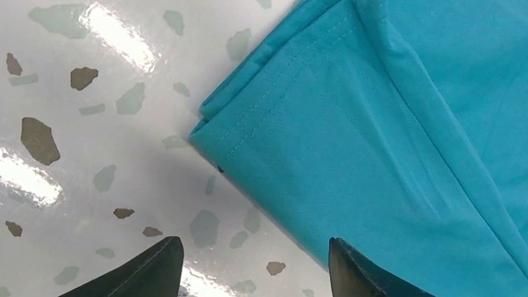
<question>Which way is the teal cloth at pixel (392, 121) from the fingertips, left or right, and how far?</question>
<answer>3.0 inches to the right.</answer>
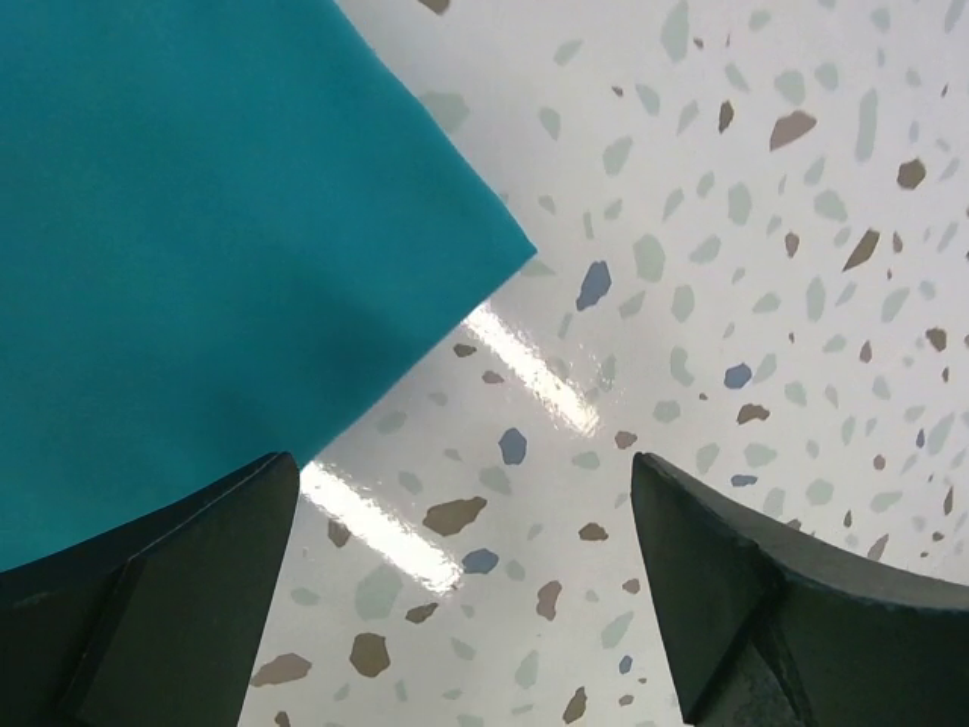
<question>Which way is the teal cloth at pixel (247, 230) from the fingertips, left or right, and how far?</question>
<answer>2.5 inches to the left.</answer>
